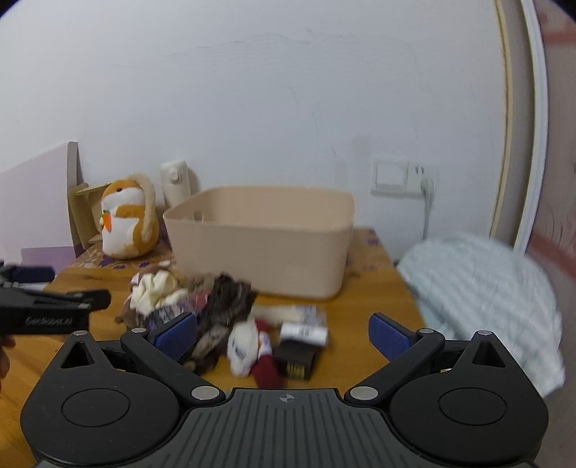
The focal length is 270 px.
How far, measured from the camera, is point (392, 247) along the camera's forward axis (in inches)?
26.35

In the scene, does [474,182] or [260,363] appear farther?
[474,182]

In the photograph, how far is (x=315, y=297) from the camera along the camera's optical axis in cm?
38.8

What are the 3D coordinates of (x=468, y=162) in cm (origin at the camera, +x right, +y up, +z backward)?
(46.9, 23.4, -55.0)

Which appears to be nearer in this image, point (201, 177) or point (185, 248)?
point (185, 248)

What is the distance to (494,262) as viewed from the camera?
14.85 inches

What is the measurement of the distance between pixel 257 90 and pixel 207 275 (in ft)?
1.34

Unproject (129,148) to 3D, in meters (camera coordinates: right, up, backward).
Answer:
(-0.406, 0.270, -0.570)

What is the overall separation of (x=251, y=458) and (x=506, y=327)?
42.1 cm

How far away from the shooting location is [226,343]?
283 millimetres

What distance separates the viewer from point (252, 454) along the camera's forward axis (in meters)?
0.04

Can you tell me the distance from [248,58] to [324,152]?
0.920 feet

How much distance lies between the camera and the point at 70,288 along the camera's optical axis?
42.5 cm

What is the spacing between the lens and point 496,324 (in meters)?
0.30

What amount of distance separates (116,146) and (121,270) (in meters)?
0.34

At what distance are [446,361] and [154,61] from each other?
2.420ft

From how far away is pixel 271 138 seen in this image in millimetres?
561

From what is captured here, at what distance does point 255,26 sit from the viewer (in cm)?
43.4

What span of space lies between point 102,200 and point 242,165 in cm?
32.8

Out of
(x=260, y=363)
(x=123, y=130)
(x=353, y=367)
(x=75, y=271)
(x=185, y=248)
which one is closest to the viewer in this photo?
(x=260, y=363)

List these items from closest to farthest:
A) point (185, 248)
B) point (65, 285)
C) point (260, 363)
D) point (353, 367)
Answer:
1. point (260, 363)
2. point (353, 367)
3. point (185, 248)
4. point (65, 285)

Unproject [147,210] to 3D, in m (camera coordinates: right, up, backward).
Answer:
(-0.279, 0.085, -0.483)

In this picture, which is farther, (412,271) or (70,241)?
(70,241)
